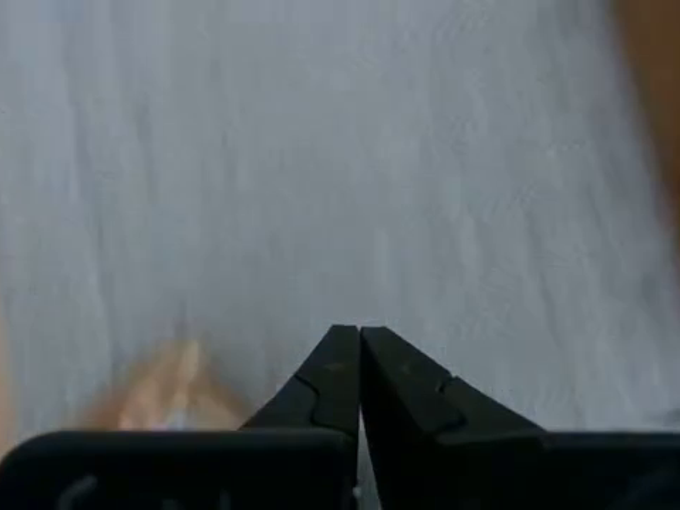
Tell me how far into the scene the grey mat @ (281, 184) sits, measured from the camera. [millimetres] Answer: Depth: 124 millimetres.
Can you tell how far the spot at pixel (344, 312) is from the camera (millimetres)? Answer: 123 millimetres, roughly.
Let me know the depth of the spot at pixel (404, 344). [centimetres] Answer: Roughly 9.1 centimetres.
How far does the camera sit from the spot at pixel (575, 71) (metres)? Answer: 0.145 metres from the camera.
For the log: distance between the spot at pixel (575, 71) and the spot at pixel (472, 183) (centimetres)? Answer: Estimated: 5.2 centimetres.
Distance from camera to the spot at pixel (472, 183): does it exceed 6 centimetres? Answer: Yes
